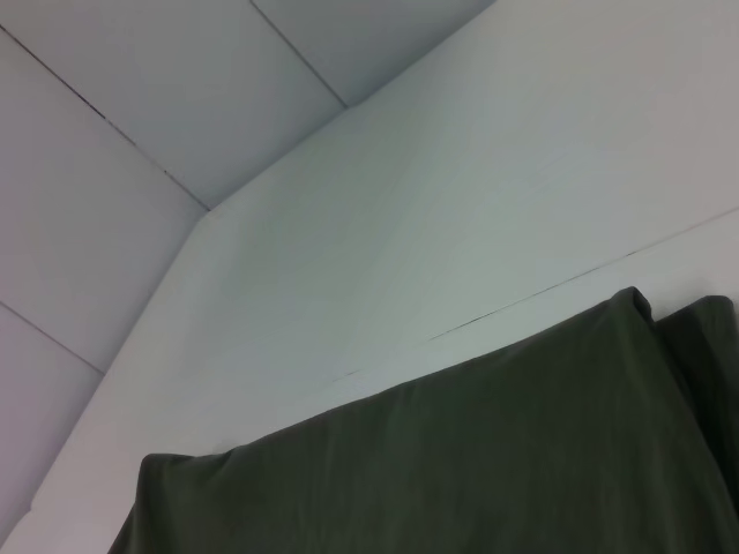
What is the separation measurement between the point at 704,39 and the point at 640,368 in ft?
0.952

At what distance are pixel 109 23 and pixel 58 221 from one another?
12.25 inches

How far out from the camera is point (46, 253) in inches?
42.12

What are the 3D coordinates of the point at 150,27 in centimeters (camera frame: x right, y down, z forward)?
(-33.5, -37.6, 105.0)

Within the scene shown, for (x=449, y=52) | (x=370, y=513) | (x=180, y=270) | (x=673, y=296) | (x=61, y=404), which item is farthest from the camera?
(x=180, y=270)

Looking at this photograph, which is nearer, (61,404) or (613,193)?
(613,193)

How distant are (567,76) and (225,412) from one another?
436mm

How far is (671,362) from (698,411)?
0.030 m

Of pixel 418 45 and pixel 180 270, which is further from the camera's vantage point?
pixel 180 270

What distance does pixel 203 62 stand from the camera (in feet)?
3.517

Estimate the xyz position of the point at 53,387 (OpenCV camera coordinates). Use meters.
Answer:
(-0.462, 0.154, 1.013)

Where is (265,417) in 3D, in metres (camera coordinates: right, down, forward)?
(-0.095, 0.118, 0.599)

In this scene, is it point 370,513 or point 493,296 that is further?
point 493,296

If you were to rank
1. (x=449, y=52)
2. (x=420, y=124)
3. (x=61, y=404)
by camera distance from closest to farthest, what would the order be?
(x=420, y=124)
(x=449, y=52)
(x=61, y=404)

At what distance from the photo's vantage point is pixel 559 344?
15.52 inches

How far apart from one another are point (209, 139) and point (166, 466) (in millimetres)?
706

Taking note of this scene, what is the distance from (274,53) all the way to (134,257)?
42.0cm

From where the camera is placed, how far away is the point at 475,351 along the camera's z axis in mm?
452

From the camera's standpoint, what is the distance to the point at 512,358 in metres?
0.417

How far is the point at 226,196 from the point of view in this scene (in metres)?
1.276

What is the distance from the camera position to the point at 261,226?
0.985m

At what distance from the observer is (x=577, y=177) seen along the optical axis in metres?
0.501

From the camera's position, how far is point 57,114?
3.786 ft
